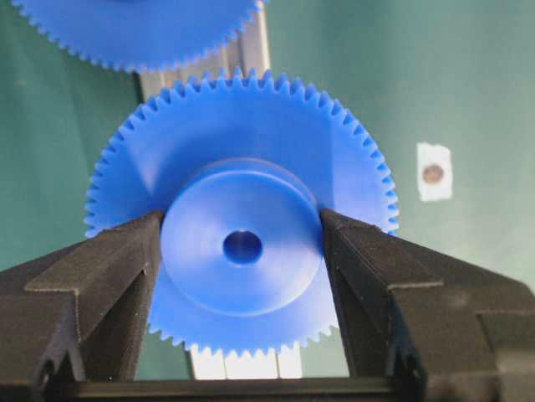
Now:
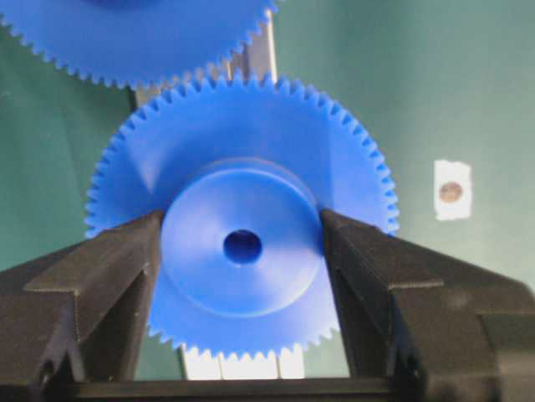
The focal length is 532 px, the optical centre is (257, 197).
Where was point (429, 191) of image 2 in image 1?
[412, 173]
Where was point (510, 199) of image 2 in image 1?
[488, 181]
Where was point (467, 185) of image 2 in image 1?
[448, 167]
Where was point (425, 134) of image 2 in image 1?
[407, 119]
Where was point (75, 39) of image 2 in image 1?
[86, 28]
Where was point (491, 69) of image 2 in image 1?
[468, 59]
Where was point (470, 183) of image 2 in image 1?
[450, 166]
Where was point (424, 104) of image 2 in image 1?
[406, 91]
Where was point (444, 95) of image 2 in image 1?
[425, 82]
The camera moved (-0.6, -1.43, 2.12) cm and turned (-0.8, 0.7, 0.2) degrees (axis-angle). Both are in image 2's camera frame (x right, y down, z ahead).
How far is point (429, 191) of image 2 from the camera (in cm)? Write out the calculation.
In image 1: (412, 173)
Lens distortion: small
Corrected for the turn = (412, 173) rotated by (0.8, -0.7, -0.2) degrees = (405, 165)
Disparity in y = 165 − 191 = -26 px
Pixels from centre = 165 − 197 = -32 px
Depth = (focal length × move down − pixels from centre × move ahead) ÷ disparity = (532 × (-1.43) − (-32) × 2.12) ÷ (-26) = (-760.76 − (-67.84)) ÷ (-26) = -692.92 ÷ (-26) = 26.7 cm
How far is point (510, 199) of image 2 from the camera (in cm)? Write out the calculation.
In image 1: (488, 181)
Lens distortion: small
Corrected for the turn = (488, 181) rotated by (0.8, -0.7, -0.2) degrees = (480, 173)
Disparity in x = 480 − 510 = -30 px
Pixels from centre = 480 − 257 = 223 px
Depth = (focal length × move right − pixels from centre × move ahead) ÷ disparity = (532 × (-0.6) − 223 × 2.12) ÷ (-30) = (-319.2 − 472.76) ÷ (-30) = -791.96 ÷ (-30) = 26.4 cm
